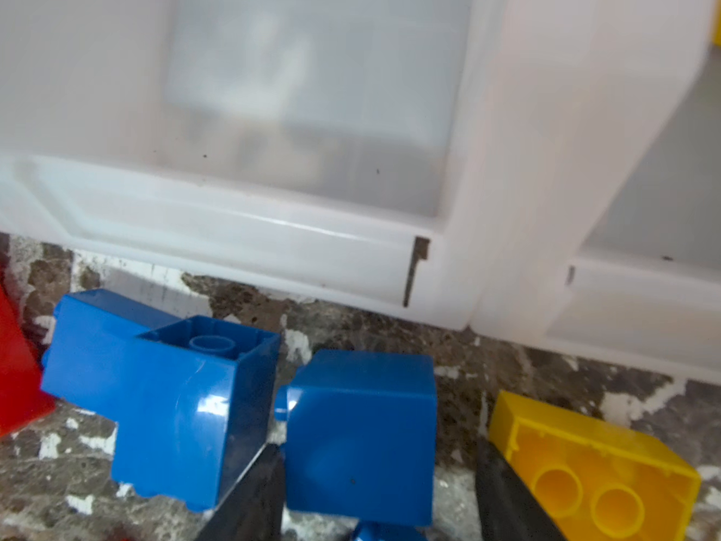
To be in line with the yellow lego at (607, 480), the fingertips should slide 6.2 cm to the right.
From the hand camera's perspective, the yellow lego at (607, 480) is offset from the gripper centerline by 0.6 cm down.
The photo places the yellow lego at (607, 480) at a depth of 9.7 cm.
